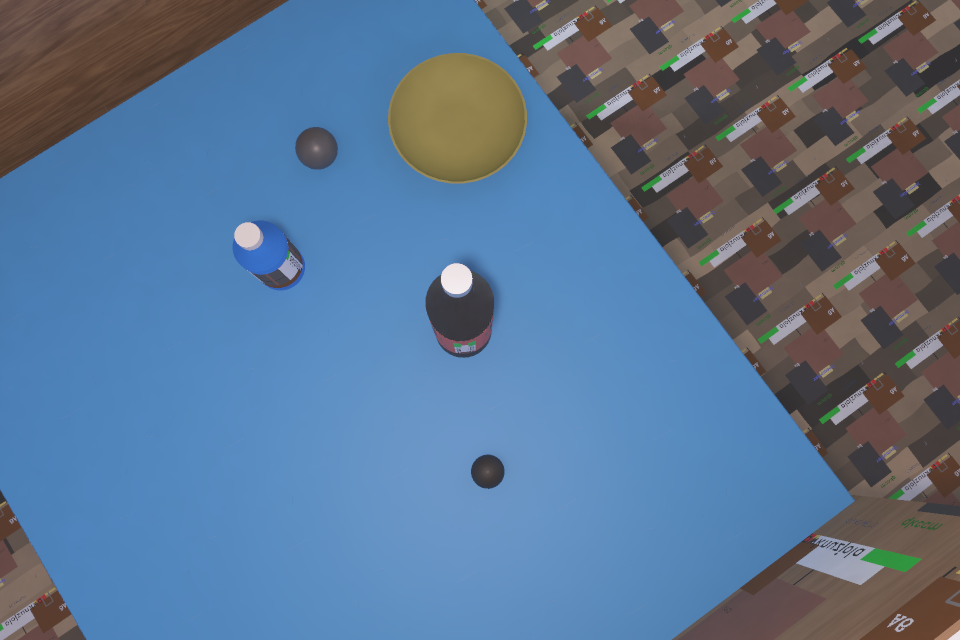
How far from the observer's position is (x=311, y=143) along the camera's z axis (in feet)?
3.35

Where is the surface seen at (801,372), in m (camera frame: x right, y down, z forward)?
(0.733, 0.120, 1.764)

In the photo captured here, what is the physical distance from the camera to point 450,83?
3.554 feet

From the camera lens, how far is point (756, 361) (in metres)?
1.77

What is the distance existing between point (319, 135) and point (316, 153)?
0.02 metres

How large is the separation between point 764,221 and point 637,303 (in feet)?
3.06

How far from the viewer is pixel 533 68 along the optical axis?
1894 mm

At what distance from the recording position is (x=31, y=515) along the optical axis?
99.3 cm

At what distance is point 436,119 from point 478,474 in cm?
49.2

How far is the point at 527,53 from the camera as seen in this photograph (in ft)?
6.24

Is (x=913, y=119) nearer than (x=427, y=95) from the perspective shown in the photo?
No

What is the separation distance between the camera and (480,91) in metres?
1.08

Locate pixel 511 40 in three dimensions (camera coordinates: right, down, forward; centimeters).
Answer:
(7.8, -68.9, 190.7)

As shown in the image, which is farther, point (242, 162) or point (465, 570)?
point (242, 162)

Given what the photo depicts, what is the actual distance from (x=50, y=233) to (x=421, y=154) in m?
0.52

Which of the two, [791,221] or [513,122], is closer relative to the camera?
[513,122]

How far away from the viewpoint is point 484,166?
1059mm

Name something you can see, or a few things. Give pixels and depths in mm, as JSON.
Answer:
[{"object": "ball", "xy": [487, 471], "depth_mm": 960}]
